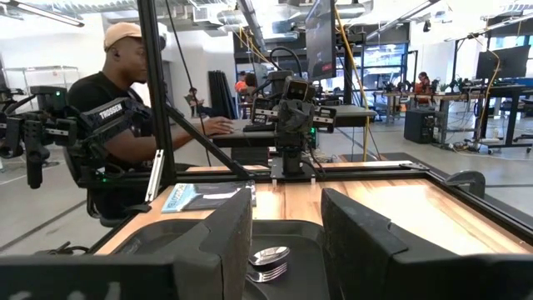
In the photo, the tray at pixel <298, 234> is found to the right of the gripper.
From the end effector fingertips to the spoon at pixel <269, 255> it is 13.3 inches.
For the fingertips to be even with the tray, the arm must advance 12.4 inches.
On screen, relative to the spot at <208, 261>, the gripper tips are higher.
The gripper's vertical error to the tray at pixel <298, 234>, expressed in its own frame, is 10.2 inches down.
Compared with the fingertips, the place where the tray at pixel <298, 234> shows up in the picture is lower.
